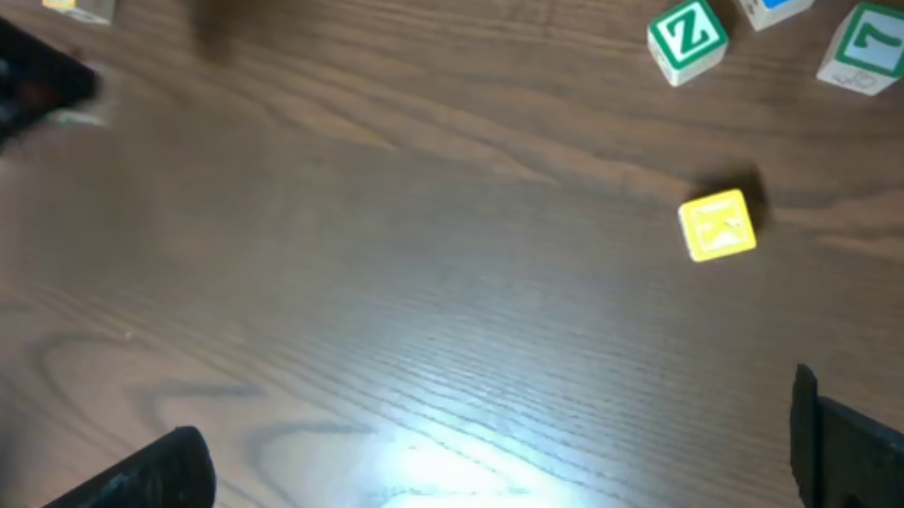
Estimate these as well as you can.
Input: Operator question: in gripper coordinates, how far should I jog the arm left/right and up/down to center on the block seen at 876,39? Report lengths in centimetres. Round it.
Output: right: 18 / up: 5
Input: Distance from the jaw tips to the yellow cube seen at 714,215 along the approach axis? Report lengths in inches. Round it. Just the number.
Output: 8
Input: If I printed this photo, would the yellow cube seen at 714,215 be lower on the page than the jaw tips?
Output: nope
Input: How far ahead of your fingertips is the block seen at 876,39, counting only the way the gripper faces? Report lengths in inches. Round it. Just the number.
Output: 8
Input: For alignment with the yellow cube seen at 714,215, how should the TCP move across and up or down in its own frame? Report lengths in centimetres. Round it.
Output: right: 11 / down: 3
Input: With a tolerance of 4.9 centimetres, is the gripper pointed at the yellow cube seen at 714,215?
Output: nope
